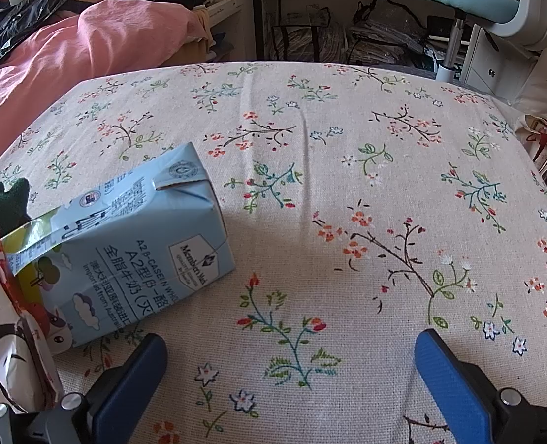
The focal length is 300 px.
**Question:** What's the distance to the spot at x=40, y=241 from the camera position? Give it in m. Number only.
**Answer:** 0.098

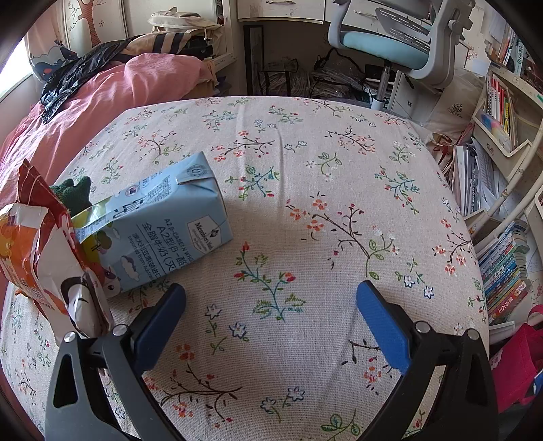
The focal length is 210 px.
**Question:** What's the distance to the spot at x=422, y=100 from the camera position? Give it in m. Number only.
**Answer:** 0.579

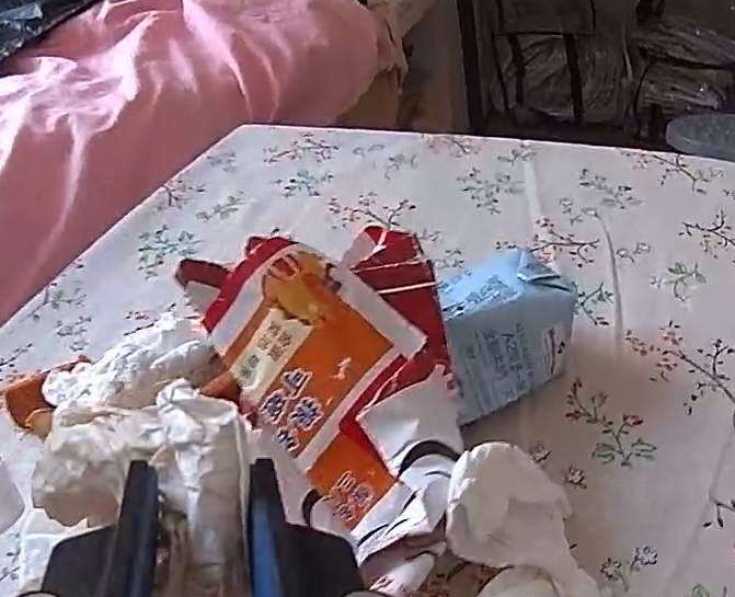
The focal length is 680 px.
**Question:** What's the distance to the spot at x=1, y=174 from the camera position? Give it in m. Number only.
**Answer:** 0.427

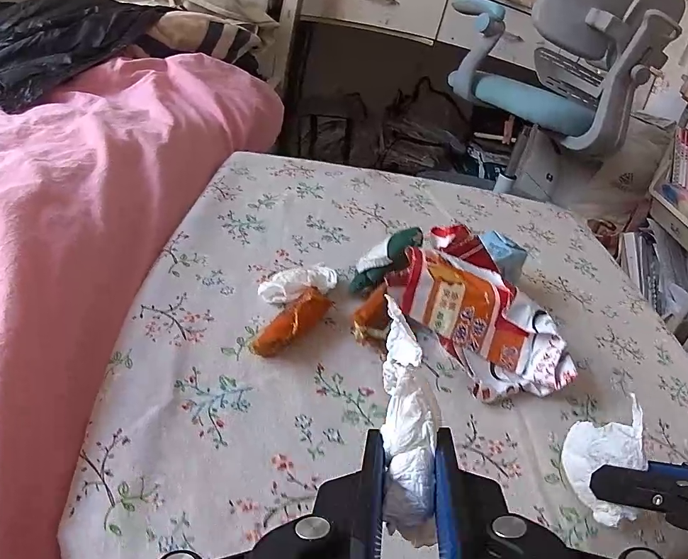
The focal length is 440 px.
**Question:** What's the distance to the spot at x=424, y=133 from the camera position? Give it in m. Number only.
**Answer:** 1.620

